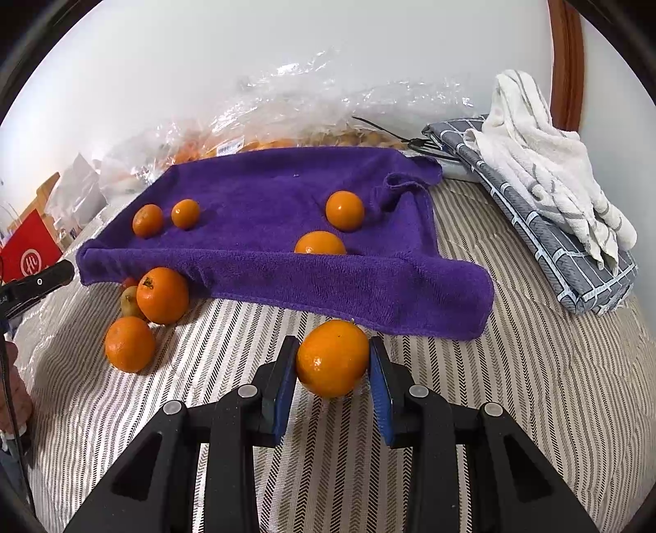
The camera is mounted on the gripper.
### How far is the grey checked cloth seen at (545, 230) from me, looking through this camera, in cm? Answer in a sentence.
From the lens, the grey checked cloth seen at (545, 230) is about 15.6 cm away.

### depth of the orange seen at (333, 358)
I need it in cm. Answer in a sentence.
In this image, the depth of the orange seen at (333, 358) is roughly 9.8 cm.

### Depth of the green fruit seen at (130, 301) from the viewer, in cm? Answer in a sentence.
As far as I can tell, the green fruit seen at (130, 301) is 14.5 cm from the camera.

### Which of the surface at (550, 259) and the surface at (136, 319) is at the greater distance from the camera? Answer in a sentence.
Of the surface at (550, 259) and the surface at (136, 319), the more distant from the viewpoint is the surface at (550, 259).

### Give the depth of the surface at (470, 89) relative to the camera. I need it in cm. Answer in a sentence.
In camera coordinates, the surface at (470, 89) has a depth of 26.0 cm.

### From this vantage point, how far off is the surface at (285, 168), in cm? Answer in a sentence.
The surface at (285, 168) is at a depth of 29.6 cm.

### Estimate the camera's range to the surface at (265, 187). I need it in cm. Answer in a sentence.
The estimated depth of the surface at (265, 187) from the camera is 28.0 cm.

